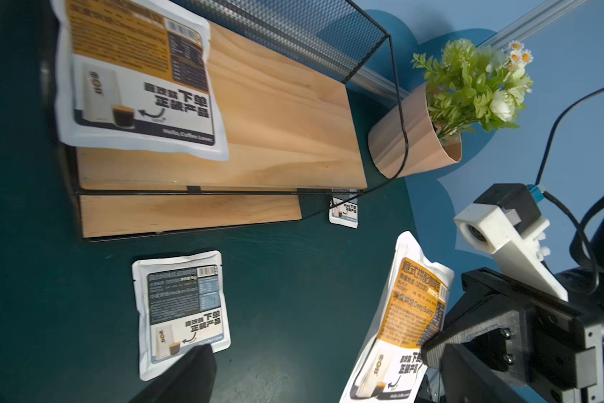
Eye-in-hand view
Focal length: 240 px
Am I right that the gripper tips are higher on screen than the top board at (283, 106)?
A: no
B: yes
A
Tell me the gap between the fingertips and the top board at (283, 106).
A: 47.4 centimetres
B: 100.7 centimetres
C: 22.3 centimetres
C
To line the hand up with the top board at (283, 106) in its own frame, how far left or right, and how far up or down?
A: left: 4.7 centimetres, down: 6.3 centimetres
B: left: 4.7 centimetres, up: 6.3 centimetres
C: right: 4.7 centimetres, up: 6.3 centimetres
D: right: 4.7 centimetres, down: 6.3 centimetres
B
